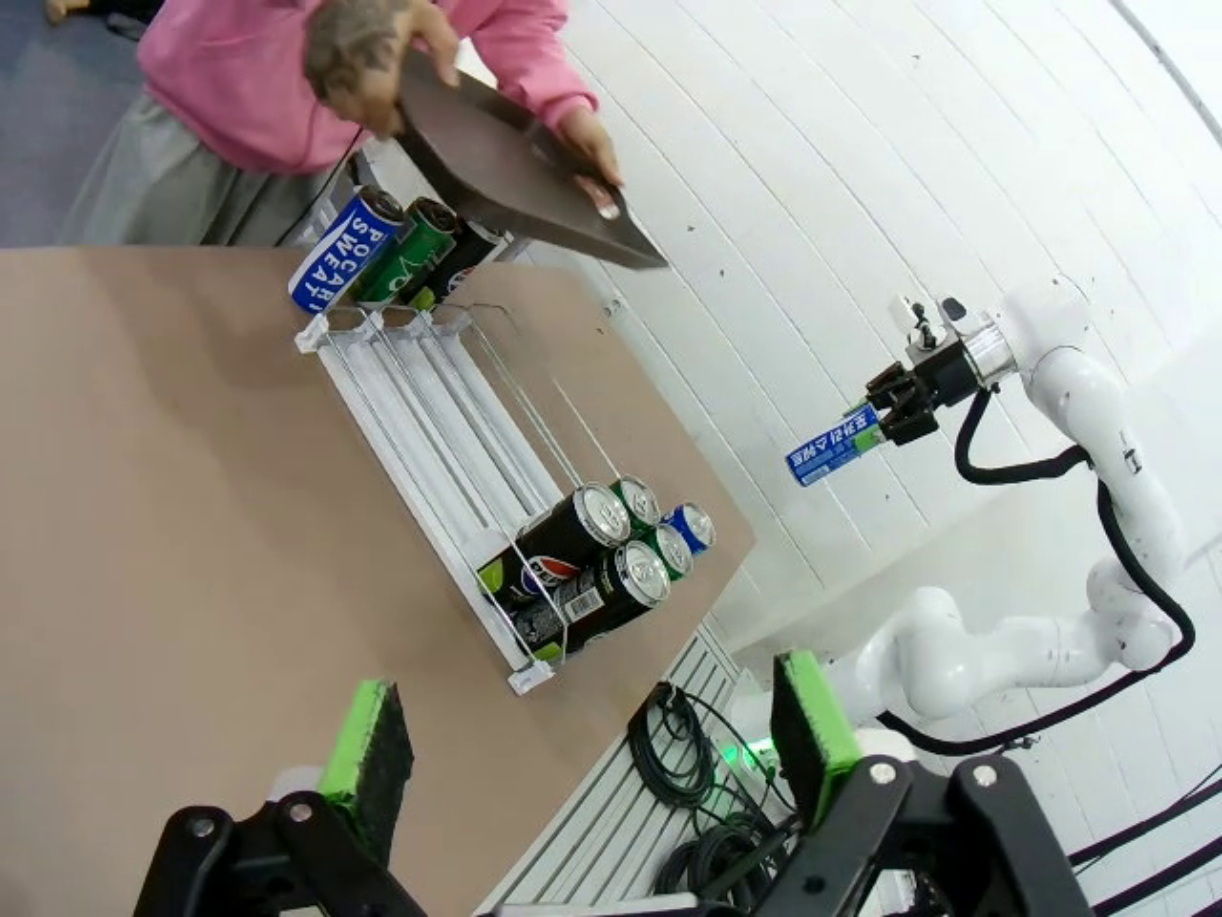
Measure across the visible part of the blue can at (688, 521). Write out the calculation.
Actual size ≈ 4.9 cm
Opposite edges: (676, 508), (710, 545)
Size in pixels = √((710 − 676)² + (545 − 508)²) = 50 px
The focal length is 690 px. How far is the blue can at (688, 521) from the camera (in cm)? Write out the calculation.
Depth = focal length × actual size / size in pixels = 690 × 4.9 / 50 = 67.6 cm
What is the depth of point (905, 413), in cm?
77.3
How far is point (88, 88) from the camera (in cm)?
155.8
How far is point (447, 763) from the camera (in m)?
0.471
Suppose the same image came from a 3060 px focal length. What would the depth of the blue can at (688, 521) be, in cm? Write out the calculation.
Depth = focal length × actual size / size in pixels = 3060 × 4.9 / 50 = 299.9 cm
